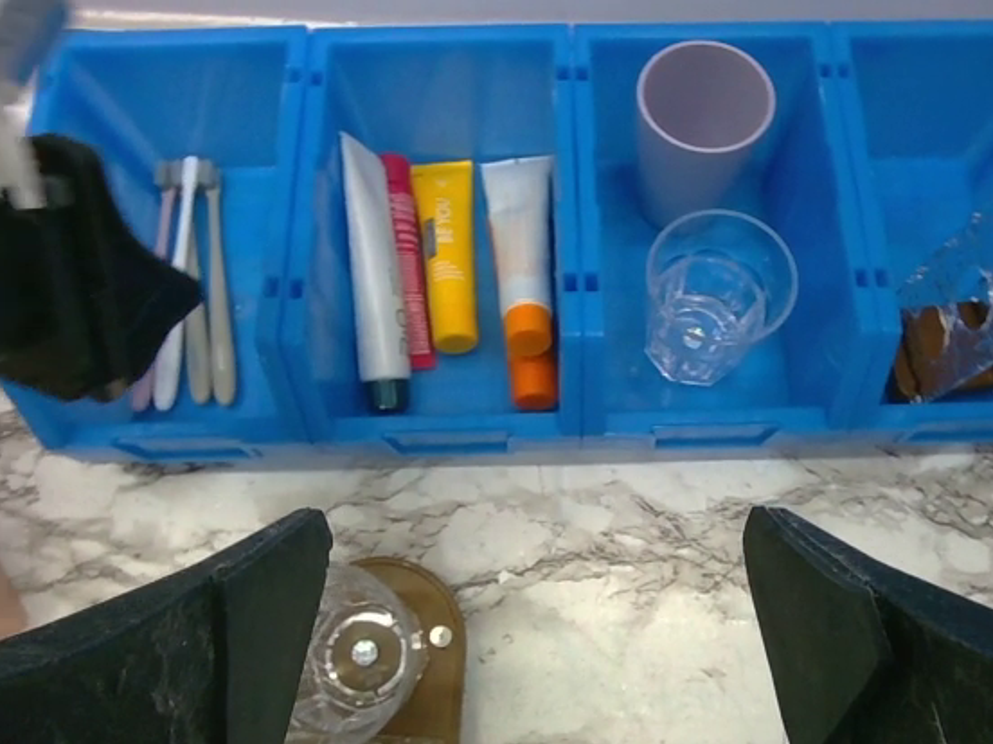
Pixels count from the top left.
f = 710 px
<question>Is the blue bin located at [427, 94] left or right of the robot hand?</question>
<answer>left</answer>
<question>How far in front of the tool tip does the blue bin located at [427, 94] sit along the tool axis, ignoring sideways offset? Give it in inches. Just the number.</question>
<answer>14.6</answer>
